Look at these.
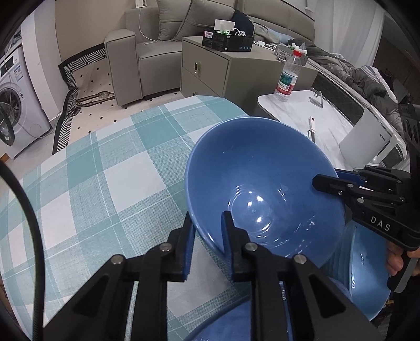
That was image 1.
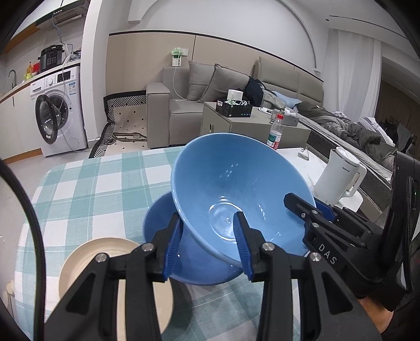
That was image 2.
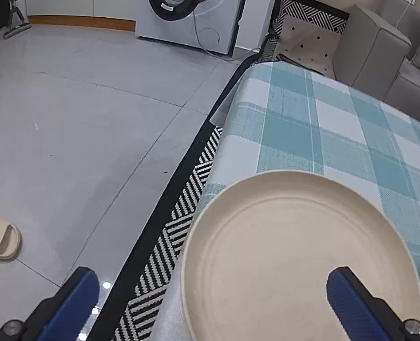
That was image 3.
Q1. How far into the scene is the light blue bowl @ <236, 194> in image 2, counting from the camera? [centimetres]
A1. Roughly 22cm.

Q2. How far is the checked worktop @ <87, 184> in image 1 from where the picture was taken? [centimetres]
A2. Roughly 20cm.

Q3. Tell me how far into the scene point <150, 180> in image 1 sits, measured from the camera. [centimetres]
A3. Roughly 21cm.

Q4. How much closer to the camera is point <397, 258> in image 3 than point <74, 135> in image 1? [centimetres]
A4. 61cm.

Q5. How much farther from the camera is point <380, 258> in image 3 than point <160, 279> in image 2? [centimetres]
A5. 14cm.

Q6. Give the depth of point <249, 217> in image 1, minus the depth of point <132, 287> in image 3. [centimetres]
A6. -39cm.

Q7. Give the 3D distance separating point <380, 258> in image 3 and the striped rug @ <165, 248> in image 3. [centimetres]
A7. Roughly 54cm.

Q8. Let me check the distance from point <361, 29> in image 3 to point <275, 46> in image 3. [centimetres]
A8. Roughly 67cm.

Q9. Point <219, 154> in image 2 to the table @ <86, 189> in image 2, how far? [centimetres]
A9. Roughly 38cm.

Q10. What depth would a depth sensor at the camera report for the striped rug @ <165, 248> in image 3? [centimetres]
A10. Roughly 66cm.

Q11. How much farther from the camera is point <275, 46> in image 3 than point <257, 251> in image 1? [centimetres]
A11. 166cm.

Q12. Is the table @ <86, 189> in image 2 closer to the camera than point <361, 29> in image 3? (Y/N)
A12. Y.

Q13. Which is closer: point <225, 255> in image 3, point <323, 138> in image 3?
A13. Point <225, 255> in image 3.

